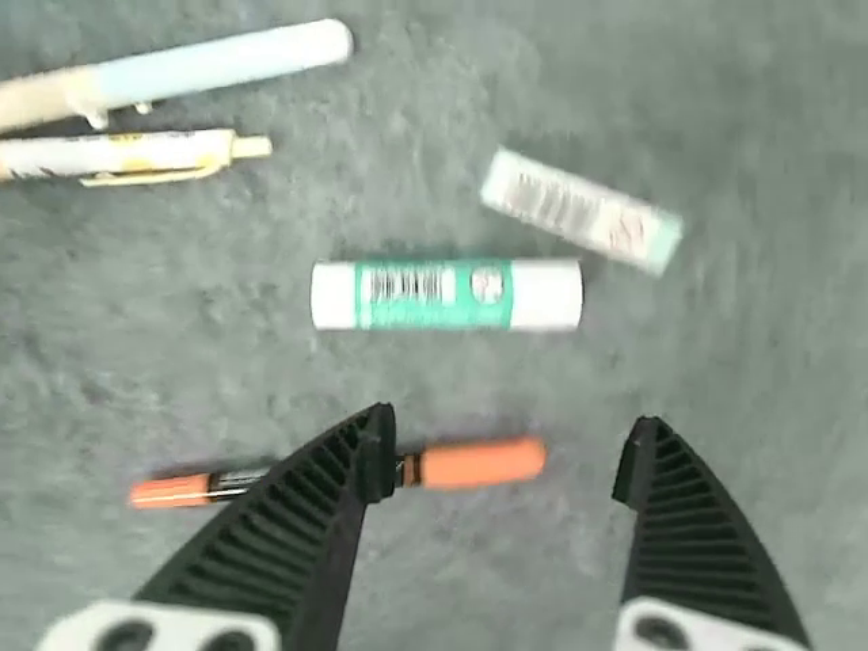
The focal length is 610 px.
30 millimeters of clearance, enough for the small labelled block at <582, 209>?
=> Yes.
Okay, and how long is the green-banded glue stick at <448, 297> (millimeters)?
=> Approx. 83 millimeters.
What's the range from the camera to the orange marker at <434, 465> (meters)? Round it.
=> Approx. 0.20 meters.
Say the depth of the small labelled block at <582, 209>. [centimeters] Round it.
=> Approx. 18 centimeters.
